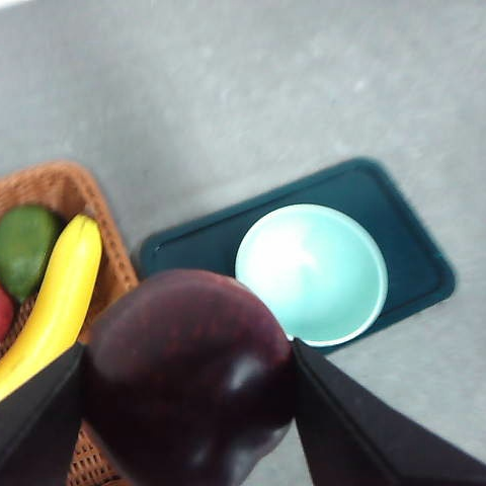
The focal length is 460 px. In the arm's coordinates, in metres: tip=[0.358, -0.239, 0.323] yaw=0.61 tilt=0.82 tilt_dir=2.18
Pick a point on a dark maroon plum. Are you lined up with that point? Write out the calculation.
Dark maroon plum: pixel (187, 380)
Where the gripper would land if lowered vertically: (193, 354)
Offset right in the picture ≈ -0.002 m
Offset up in the picture ≈ -0.011 m
Picture right, in the arm's axes = (cos(yaw), sin(yaw)) = (cos(0.61), sin(0.61)) = (0.820, 0.573)
Picture up, in the arm's axes = (-sin(yaw), cos(yaw)) = (-0.573, 0.820)
Move = offset right × picture right + offset up × picture up = -0.002 × (0.820, 0.573) + (-0.011) × (-0.573, 0.820) = (0.005, -0.010) m
Target = tip + move = (0.358, -0.239) + (0.005, -0.010) = (0.363, -0.249) m
Length of the move = √(0.005² + (-0.010)²) = 0.011 m
Lined up (within 0.02 m)? 0.011 < 0.02, so yes
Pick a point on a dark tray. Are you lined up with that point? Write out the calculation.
Dark tray: pixel (405, 238)
Where the gripper would land if lowered vertically: (193, 354)
Offset right in the picture ≈ 0.208 m
Offset up in the picture ≈ 0.178 m
Picture right, in the arm's axes = (cos(yaw), sin(yaw)) = (cos(0.61), sin(0.61)) = (0.820, 0.573)
Picture up, in the arm's axes = (-sin(yaw), cos(yaw)) = (-0.573, 0.820)
Move = offset right × picture right + offset up × picture up = 0.208 × (0.820, 0.573) + 0.178 × (-0.573, 0.820) = (0.069, 0.265) m
Target = tip + move = (0.358, -0.239) + (0.069, 0.265) = (0.427, 0.026) m
Length of the move = √(0.069² + 0.265²) = 0.274 m
Lined up (within 0.02 m)? 0.274 ≥ 0.02, so no
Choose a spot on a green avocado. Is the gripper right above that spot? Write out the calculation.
Green avocado: pixel (22, 248)
Where the gripper would land if lowered vertically: (193, 354)
Offset right in the picture ≈ -0.138 m
Offset up in the picture ≈ 0.137 m
Picture right, in the arm's axes = (cos(yaw), sin(yaw)) = (cos(0.61), sin(0.61)) = (0.820, 0.573)
Picture up, in the arm's axes = (-sin(yaw), cos(yaw)) = (-0.573, 0.820)
Move = offset right × picture right + offset up × picture up = -0.138 × (0.820, 0.573) + 0.137 × (-0.573, 0.820) = (-0.192, 0.033) m
Target = tip + move = (0.358, -0.239) + (-0.192, 0.033) = (0.166, -0.206) m
Length of the move = √((-0.192)² + 0.033²) = 0.195 m
Lined up (within 0.02 m)? 0.195 ≥ 0.02, so no
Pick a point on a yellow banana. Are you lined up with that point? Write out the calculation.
Yellow banana: pixel (31, 339)
Where the gripper would land if lowered vertically: (193, 354)
Offset right in the picture ≈ -0.126 m
Offset up in the picture ≈ 0.066 m
Picture right, in the arm's axes = (cos(yaw), sin(yaw)) = (cos(0.61), sin(0.61)) = (0.820, 0.573)
Picture up, in the arm's axes = (-sin(yaw), cos(yaw)) = (-0.573, 0.820)
Move = offset right × picture right + offset up × picture up = -0.126 × (0.820, 0.573) + 0.066 × (-0.573, 0.820) = (-0.141, -0.018) m
Target = tip + move = (0.358, -0.239) + (-0.141, -0.018) = (0.217, -0.257) m
Length of the move = √((-0.141)² + (-0.018)²) = 0.142 m
Lined up (within 0.02 m)? 0.142 ≥ 0.02, so no
